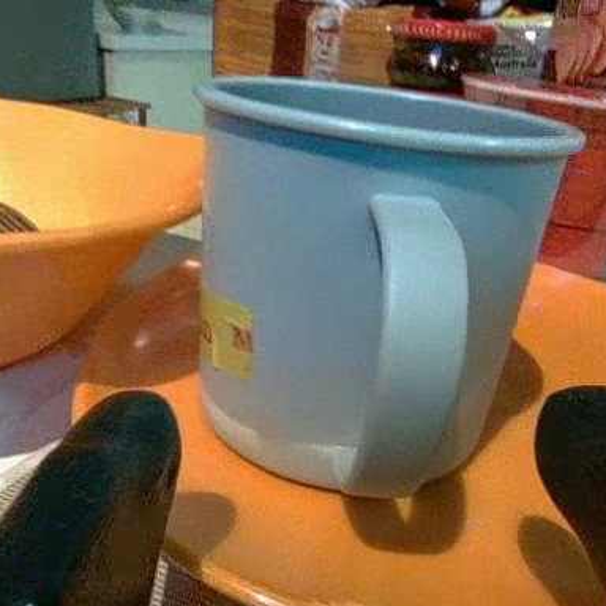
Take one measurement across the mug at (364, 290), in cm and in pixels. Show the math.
True size ≈ 6.6 cm
Opposite edges: (203, 263), (514, 316)
Size in pixels = √((514 − 203)² + (316 − 263)²) = 315 px
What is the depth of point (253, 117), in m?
0.111
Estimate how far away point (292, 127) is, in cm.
10.7
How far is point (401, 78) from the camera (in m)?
0.371
